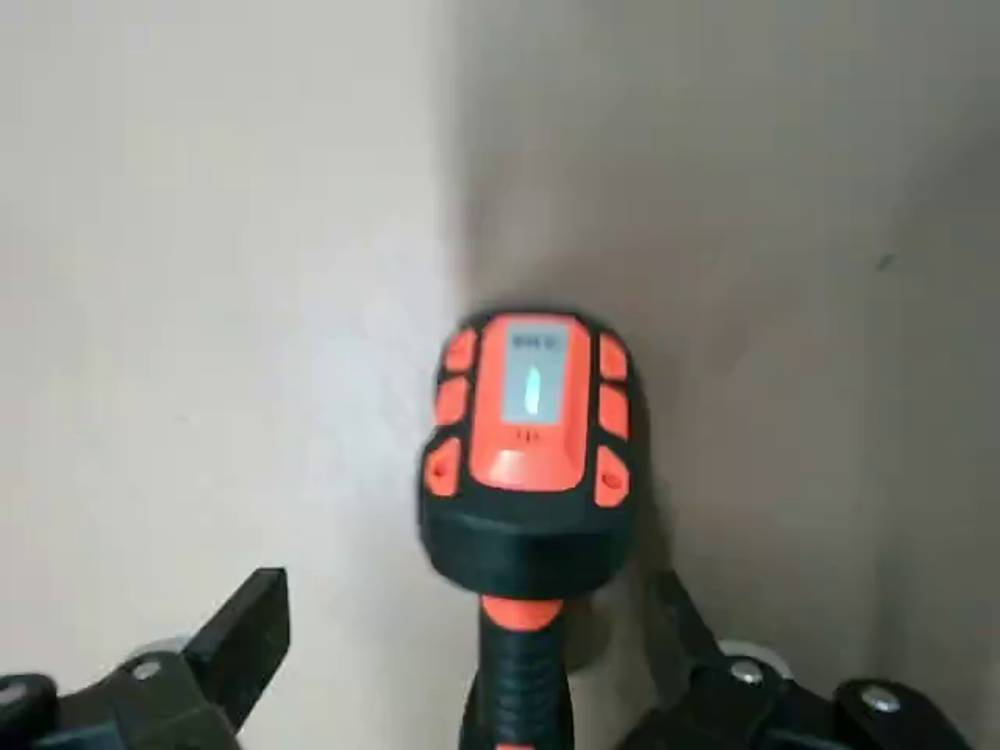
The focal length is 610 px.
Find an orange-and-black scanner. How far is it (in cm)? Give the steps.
Pixel: (536, 452)
Edges: (421, 529), (632, 529)
Size in pixels = 632 - 421 = 211 px
Real size: about 6.7 cm
Distance from the camera = focal length * real size / size in pixels = 610 * 6.7 / 211 = 19.4 cm
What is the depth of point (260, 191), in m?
0.24
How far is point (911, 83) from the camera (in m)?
0.21
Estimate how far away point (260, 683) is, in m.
0.14
